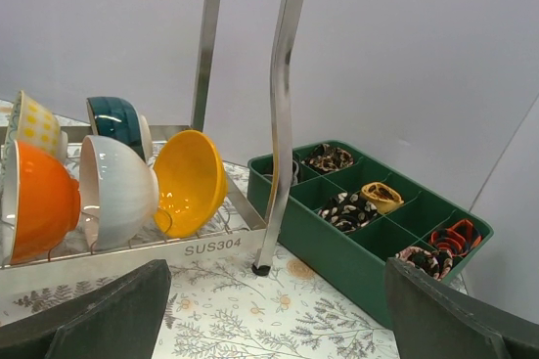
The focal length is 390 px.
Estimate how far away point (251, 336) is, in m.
0.412
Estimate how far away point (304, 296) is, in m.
0.476
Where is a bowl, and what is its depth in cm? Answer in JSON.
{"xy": [118, 189], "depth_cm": 36.0}
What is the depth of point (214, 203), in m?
0.409
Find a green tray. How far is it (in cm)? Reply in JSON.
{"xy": [349, 260], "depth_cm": 46.0}
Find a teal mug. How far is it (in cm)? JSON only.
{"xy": [114, 118], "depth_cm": 45.2}
